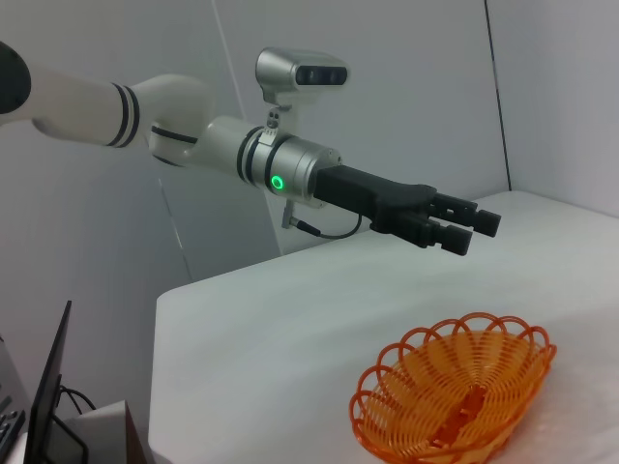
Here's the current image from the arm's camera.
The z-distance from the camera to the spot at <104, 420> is 104.4 cm.
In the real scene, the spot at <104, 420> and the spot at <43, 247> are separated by 42.4 cm, point to point.
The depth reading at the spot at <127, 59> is 117.8 cm.
